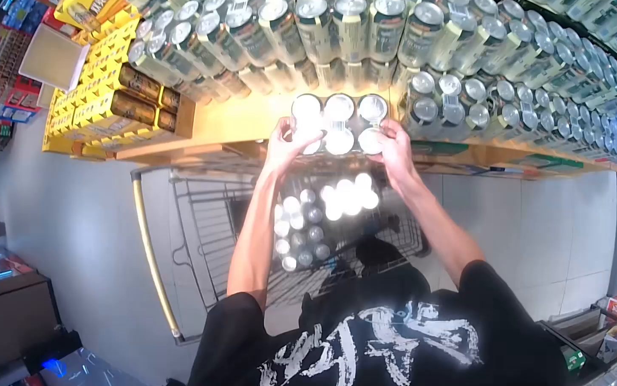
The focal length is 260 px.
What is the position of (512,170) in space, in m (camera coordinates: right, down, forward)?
(0.984, -0.131, 0.979)

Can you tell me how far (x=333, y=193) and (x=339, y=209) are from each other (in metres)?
0.057

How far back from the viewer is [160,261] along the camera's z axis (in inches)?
60.90

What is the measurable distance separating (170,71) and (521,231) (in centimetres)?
198.3

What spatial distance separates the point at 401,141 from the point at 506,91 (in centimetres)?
34.0

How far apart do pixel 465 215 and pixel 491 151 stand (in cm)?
71.9

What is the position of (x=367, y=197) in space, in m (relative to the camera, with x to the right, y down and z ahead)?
(0.189, 0.014, 0.830)

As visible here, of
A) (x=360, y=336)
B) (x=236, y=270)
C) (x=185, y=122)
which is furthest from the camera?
(x=185, y=122)

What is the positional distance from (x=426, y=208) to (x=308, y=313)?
377 millimetres

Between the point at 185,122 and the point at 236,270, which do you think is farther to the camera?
the point at 185,122

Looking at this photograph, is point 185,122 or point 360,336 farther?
point 185,122

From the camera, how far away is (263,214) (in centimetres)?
45.9

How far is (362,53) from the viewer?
48.5 cm

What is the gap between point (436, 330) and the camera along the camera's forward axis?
0.989 ft

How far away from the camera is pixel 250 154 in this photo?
0.879 meters

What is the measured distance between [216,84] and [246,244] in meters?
0.436

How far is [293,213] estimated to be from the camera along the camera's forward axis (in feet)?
2.906

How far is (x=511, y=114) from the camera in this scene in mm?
454

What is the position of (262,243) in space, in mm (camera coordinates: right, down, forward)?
(-80, 88, 446)

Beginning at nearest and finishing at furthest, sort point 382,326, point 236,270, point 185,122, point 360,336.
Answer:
1. point 360,336
2. point 382,326
3. point 236,270
4. point 185,122

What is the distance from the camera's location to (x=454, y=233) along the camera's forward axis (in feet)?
1.268

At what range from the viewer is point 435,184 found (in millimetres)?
1322
